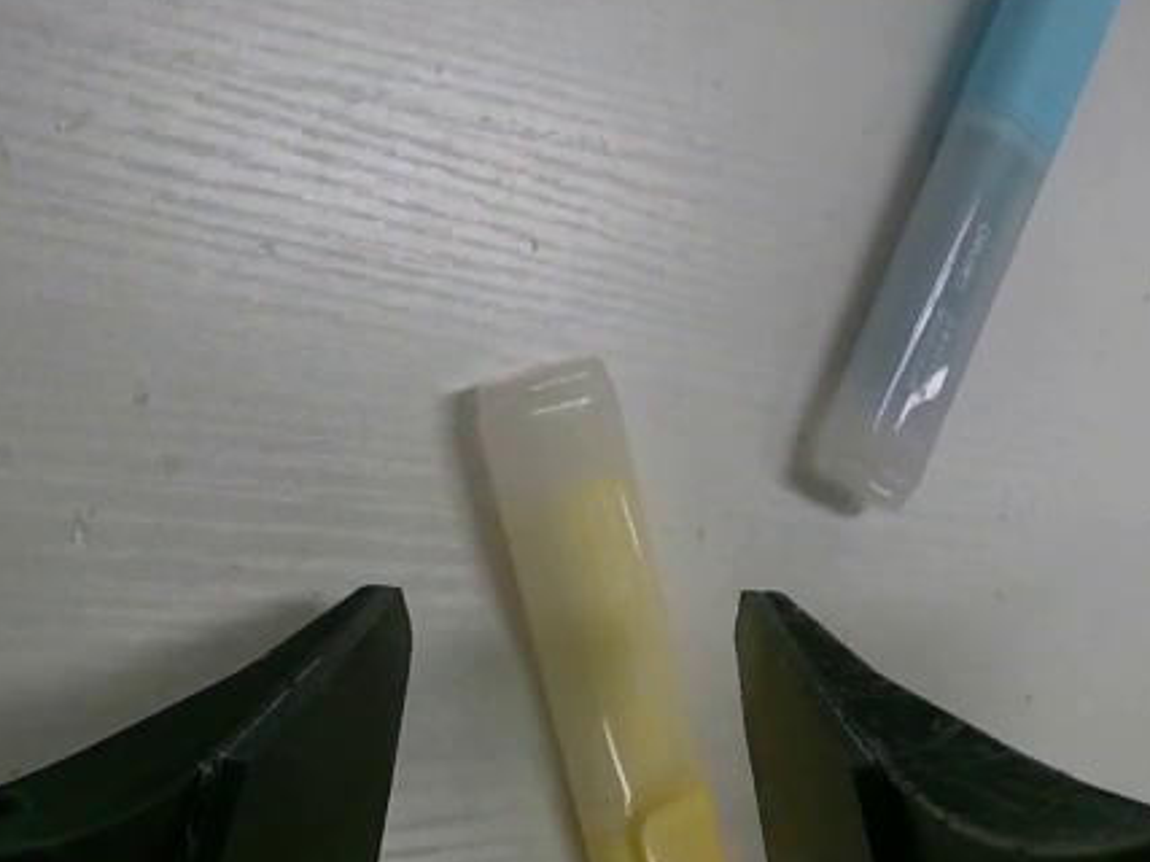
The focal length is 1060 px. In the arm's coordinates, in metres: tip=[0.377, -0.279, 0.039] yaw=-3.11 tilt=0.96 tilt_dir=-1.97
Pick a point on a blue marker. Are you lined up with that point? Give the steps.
Blue marker: pixel (954, 224)
Going straight down, the gripper lands at: (496, 588)
Offset right in the image ≈ 0.088 m
Offset up in the image ≈ 0.064 m
Image right, in the arm's axes = (cos(yaw), sin(yaw)) = (cos(-3.11), sin(-3.11)) = (-1.000, -0.032)
Image up, in the arm's axes = (-sin(yaw), cos(yaw)) = (0.032, -1.000)
Move = offset right × image right + offset up × image up = 0.088 × (-1.000, -0.032) + 0.064 × (0.032, -1.000) = (-0.086, -0.067) m
Target = tip + move = (0.377, -0.279) + (-0.086, -0.067) = (0.291, -0.346) m
Length of the move = √((-0.086)² + (-0.067)²) = 0.109 m
Lined up (within 0.02 m)? 0.109 ≥ 0.02, so no
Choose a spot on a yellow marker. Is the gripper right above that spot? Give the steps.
Yellow marker: pixel (604, 696)
Going straight down, the gripper lands at: (496, 588)
Offset right in the image ≈ 0.015 m
Offset up in the image ≈ -0.017 m
Image right, in the arm's axes = (cos(yaw), sin(yaw)) = (cos(-3.11), sin(-3.11)) = (-1.000, -0.032)
Image up, in the arm's axes = (-sin(yaw), cos(yaw)) = (0.032, -1.000)
Move = offset right × image right + offset up × image up = 0.015 × (-1.000, -0.032) + (-0.017) × (0.032, -1.000) = (-0.016, 0.017) m
Target = tip + move = (0.377, -0.279) + (-0.016, 0.017) = (0.361, -0.262) m
Length of the move = √((-0.016)² + 0.017²) = 0.023 m
Lined up (within 0.02 m)? 0.023 ≥ 0.02, so no
